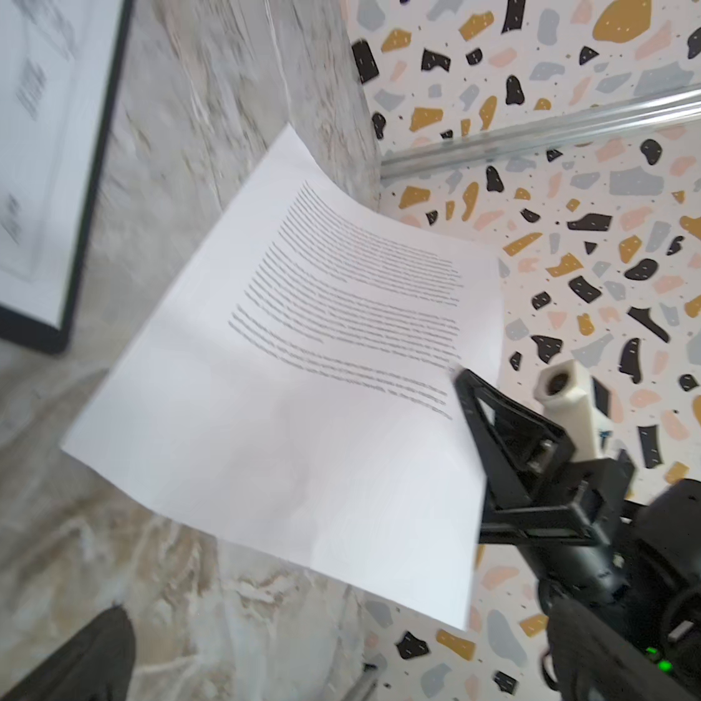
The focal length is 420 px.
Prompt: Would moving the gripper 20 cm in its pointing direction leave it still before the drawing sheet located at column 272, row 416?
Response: nope

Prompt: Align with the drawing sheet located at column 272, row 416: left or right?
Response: Easy: left.

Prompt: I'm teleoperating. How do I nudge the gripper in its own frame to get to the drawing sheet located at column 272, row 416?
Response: Go 3.3 cm to the left, 2.0 cm down and 12.9 cm forward.

